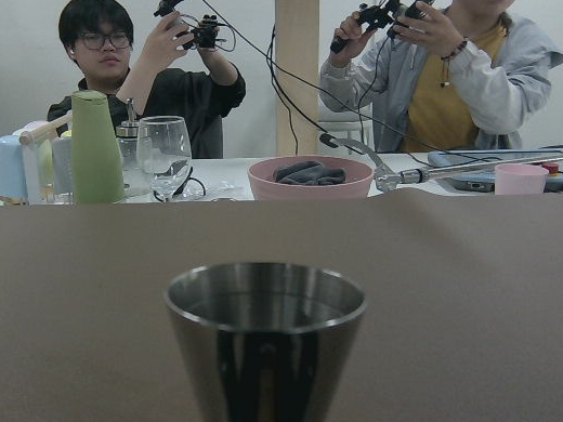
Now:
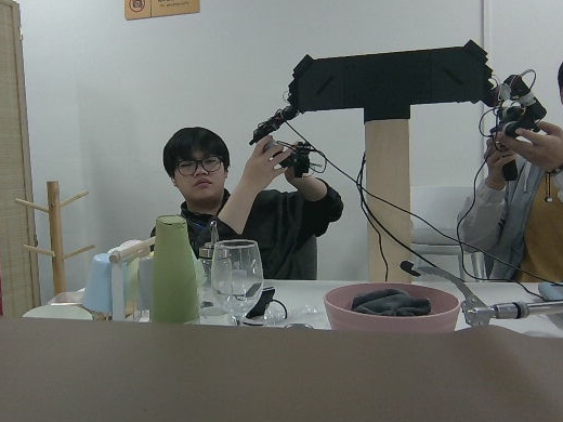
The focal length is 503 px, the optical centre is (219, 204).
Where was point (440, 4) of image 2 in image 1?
out of view
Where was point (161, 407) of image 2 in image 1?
[115, 283]
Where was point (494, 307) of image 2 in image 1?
[400, 174]
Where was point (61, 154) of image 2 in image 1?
out of view
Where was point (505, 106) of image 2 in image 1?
out of view
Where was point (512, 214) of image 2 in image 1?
[399, 91]
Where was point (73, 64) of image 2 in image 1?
out of view
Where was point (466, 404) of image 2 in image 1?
[398, 256]
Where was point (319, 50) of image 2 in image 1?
out of view
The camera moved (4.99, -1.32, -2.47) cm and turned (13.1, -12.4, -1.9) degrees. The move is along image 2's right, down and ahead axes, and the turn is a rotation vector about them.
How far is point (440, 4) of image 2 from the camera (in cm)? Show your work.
Match in image 1: out of view, so can't triangulate
Depth ≈ 230.8 cm
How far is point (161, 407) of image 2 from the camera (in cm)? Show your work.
Match in image 1: (115, 283)
Lens distortion: small
With the camera's turn undone = (115, 283) rotated by (-13.1, 12.4, 1.9) degrees = (218, 403)
Shift in x = 218 - 161 = 57 px
Pixels from centre = 218 - 219 = -1 px
Depth = (focal length · move right - pixels from centre · move ahead) / shift = (503 · 4.99 - (-1) · (-2.47)) / 57 = (2509.97 - 2.47) / 57 = 2507.5 / 57 = 44.0 cm
